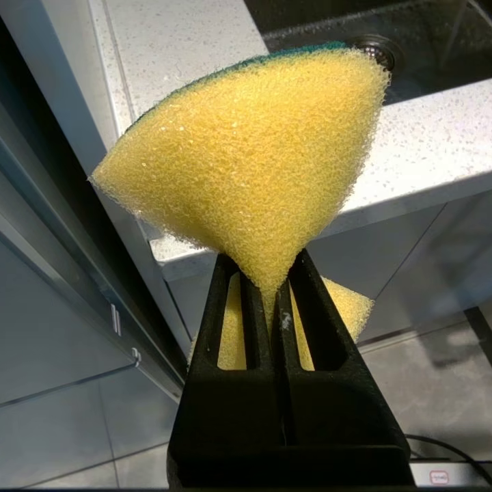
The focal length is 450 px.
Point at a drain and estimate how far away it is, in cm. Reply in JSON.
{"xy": [380, 48], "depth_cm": 77.3}
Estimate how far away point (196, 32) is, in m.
0.481
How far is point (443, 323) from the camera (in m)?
1.032
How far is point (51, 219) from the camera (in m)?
0.236
